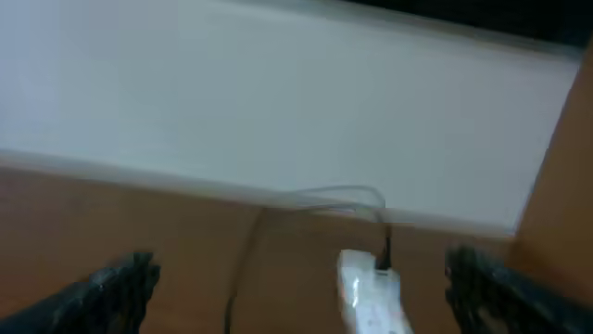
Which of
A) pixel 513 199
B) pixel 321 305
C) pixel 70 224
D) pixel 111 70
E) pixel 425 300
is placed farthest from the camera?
pixel 513 199

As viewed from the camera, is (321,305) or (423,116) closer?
(321,305)

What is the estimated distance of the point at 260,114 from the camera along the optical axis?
57.5cm

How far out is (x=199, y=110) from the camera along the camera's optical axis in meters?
0.569

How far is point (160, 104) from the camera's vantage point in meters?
0.563

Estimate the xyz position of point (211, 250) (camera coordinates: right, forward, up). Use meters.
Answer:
(-0.122, 0.449, -0.126)

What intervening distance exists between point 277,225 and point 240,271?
0.136m

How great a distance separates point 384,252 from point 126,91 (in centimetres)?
54.5

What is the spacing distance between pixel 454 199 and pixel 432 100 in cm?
22.5

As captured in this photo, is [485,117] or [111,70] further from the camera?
[485,117]

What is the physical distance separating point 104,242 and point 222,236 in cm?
16.7

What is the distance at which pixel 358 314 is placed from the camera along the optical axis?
1.118 feet

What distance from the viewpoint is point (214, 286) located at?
0.383 m

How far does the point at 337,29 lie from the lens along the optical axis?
533mm

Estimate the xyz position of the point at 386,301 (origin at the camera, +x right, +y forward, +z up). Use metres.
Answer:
(0.104, 0.333, -0.151)

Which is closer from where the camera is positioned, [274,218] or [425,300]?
[425,300]

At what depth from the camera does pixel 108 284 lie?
0.244ft

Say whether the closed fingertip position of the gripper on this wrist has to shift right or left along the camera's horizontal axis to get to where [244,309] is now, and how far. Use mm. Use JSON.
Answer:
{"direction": "left", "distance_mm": 58}

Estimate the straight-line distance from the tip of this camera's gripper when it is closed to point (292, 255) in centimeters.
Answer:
38.6

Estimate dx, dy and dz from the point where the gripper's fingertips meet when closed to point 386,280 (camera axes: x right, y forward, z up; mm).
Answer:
(111, 261, -102)

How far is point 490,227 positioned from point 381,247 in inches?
12.48

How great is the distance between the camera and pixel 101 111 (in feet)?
1.849

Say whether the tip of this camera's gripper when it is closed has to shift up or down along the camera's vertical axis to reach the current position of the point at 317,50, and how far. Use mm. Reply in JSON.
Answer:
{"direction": "up", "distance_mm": 242}

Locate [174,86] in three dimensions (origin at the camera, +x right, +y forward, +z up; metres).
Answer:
(-0.219, 0.553, 0.145)

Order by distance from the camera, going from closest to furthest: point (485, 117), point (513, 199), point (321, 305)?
point (321, 305), point (485, 117), point (513, 199)

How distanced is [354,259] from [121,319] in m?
0.401

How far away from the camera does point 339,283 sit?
1.386ft
